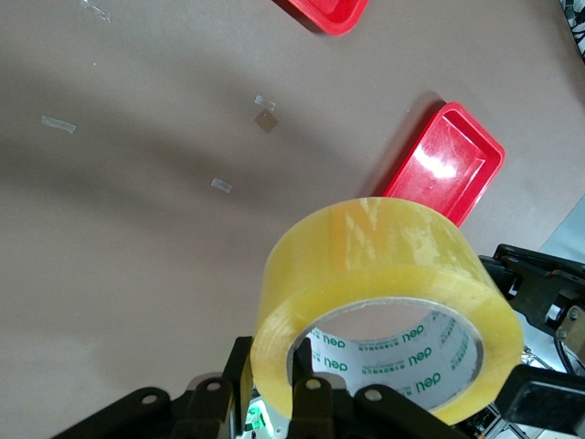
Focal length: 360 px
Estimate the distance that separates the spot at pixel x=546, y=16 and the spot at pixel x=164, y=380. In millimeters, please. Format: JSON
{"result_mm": 995}
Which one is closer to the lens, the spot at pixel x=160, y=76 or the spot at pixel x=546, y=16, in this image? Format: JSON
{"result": "spot at pixel x=160, y=76"}
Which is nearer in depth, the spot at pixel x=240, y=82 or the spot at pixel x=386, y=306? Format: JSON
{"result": "spot at pixel x=240, y=82"}
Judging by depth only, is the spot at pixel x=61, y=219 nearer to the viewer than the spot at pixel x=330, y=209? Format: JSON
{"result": false}
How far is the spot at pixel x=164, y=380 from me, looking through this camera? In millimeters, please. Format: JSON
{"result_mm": 665}
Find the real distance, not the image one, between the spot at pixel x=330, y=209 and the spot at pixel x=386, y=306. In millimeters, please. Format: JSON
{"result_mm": 709}
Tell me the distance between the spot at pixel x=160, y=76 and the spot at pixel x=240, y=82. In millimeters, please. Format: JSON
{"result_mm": 101}
